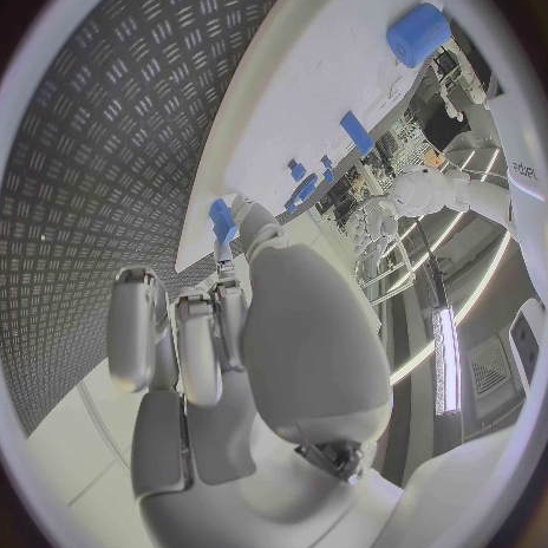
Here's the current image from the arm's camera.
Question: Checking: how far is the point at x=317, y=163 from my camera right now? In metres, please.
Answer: 0.243 m.

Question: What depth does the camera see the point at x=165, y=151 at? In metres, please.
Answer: 0.060 m.

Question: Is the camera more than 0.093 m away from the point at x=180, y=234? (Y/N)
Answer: Y.

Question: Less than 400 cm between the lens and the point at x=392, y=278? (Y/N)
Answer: Y.

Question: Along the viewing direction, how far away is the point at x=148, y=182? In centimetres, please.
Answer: 6.4 cm.

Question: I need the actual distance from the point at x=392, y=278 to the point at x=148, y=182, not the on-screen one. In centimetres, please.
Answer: 343.4 cm.

